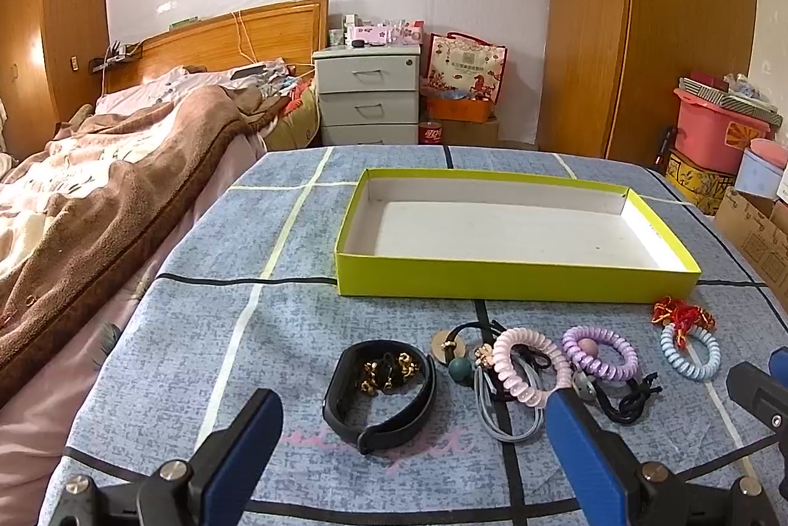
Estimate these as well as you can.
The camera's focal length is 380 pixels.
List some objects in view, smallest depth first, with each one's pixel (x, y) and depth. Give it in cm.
black wristband: [397, 431]; 16.4 cm
black elastic hair tie: [631, 407]; 17.5 cm
pink spiral hair tie: [504, 369]; 18.0 cm
purple spiral hair tie: [592, 366]; 18.7 cm
blue spiral hair tie: [676, 358]; 20.1 cm
yellow-green box: [403, 232]; 31.2 cm
cardboard box: [706, 189]; 85.6 cm
white drawer cabinet: [367, 95]; 125.8 cm
cardboard box: [454, 133]; 158.4 cm

